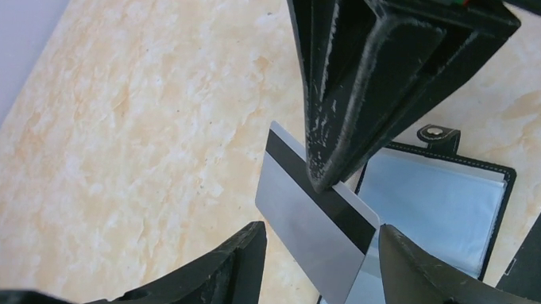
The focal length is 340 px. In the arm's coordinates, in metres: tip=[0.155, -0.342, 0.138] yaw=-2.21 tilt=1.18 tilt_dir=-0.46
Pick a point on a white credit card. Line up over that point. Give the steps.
White credit card: pixel (324, 224)
Where the gripper would land: (319, 233)
Error right in the picture ≈ 0.004 m
Error up in the picture ≈ 0.003 m
Picture right, in the arm's axes = (cos(yaw), sin(yaw)) = (cos(-2.21), sin(-2.21)) = (-0.597, -0.803)
Picture up, in the arm's axes = (-sin(yaw), cos(yaw)) = (0.803, -0.597)
Move = error right × picture right + error up × picture up = 0.004 × (-0.597, -0.803) + 0.003 × (0.803, -0.597) = (0.000, -0.005) m
Target = tip + move = (0.155, -0.342) + (0.000, -0.005) = (0.155, -0.347) m
Distance to move = √(0.000² + (-0.005)²) = 0.005 m
Already lined up (within 0.02 m)? 0.005 < 0.02, so yes
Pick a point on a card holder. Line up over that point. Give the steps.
Card holder: pixel (436, 193)
Where the gripper would land: (319, 233)
Error right in the picture ≈ 0.042 m
Error up in the picture ≈ 0.041 m
Picture right, in the arm's axes = (cos(yaw), sin(yaw)) = (cos(-2.21), sin(-2.21)) = (-0.597, -0.803)
Picture up, in the arm's axes = (-sin(yaw), cos(yaw)) = (0.803, -0.597)
Move = error right × picture right + error up × picture up = 0.042 × (-0.597, -0.803) + 0.041 × (0.803, -0.597) = (0.008, -0.058) m
Target = tip + move = (0.155, -0.342) + (0.008, -0.058) = (0.163, -0.400) m
Distance to move = √(0.008² + (-0.058)²) = 0.059 m
Already lined up (within 0.02 m)? 0.059 ≥ 0.02, so no
